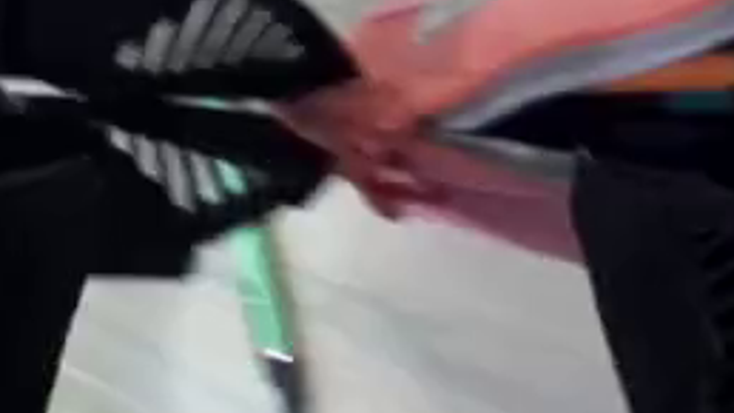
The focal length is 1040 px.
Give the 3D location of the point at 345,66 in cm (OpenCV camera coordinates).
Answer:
(-0.6, -3.8, 28.1)

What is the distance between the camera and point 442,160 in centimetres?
26.0

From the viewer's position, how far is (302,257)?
0.408 m

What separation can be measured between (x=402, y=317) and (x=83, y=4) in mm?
191

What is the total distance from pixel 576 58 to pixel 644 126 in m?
0.059

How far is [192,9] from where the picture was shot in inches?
9.92

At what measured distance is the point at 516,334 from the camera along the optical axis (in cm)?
36.6

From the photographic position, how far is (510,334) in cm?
36.8

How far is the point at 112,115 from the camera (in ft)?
0.842

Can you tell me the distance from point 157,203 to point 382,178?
5.9cm

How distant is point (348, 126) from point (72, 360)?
27.7cm

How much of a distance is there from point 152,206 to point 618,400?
178 mm

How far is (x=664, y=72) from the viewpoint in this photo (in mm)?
276

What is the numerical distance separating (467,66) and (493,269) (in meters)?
0.123

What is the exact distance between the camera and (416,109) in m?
0.261

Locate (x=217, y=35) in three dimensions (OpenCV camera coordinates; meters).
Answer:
(-0.038, -0.043, 0.260)

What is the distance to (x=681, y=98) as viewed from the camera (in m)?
0.278

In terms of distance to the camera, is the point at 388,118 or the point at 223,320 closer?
the point at 388,118

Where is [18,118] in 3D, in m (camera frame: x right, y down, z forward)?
(-0.082, -0.021, 0.242)
